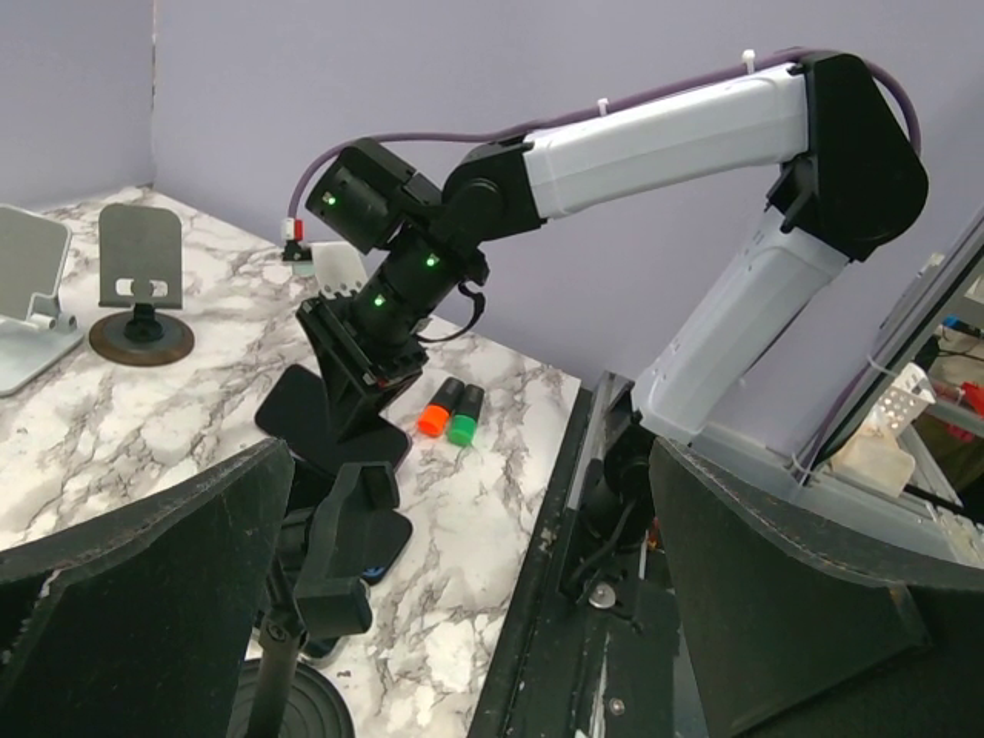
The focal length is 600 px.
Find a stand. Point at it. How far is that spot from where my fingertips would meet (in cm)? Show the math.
Where the fingertips would meet: at (469, 453), depth ≈ 14.9 cm
Stand: at (39, 334), depth ≈ 56.4 cm
Ahead = object depth - fingertip depth = 56.4 - 14.9 = 41.5 cm
Right of the fingertips ≈ -42.7 cm
Down from the fingertips ≈ -5.9 cm
Total distance = sqrt(ahead^2 + right^2 + down^2) = sqrt(41.5^2 + (-42.7)^2 + (-5.9)^2) = 59.8 cm
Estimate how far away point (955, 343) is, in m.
1.198
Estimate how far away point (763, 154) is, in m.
0.383
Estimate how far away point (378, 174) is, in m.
0.439
